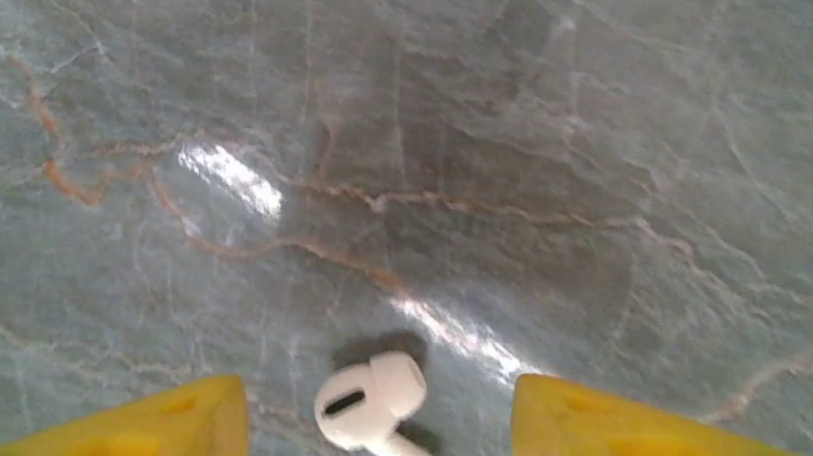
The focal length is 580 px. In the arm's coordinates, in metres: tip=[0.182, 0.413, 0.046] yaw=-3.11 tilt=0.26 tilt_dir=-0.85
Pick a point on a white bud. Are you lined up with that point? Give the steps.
White bud: at (373, 402)
Where the gripper would land: (401, 322)
Offset right in the picture ≈ -0.004 m
Offset up in the picture ≈ -0.013 m
Picture right, in the arm's axes = (cos(yaw), sin(yaw)) = (cos(-3.11), sin(-3.11)) = (-1.000, -0.032)
Picture up, in the arm's axes = (-sin(yaw), cos(yaw)) = (0.032, -1.000)
Move = offset right × picture right + offset up × picture up = -0.004 × (-1.000, -0.032) + (-0.013) × (0.032, -1.000) = (0.004, 0.013) m
Target = tip + move = (0.182, 0.413) + (0.004, 0.013) = (0.186, 0.426) m
Distance to move = √(0.004² + 0.013²) = 0.014 m
Lined up (within 0.02 m)? 0.014 < 0.02, so yes
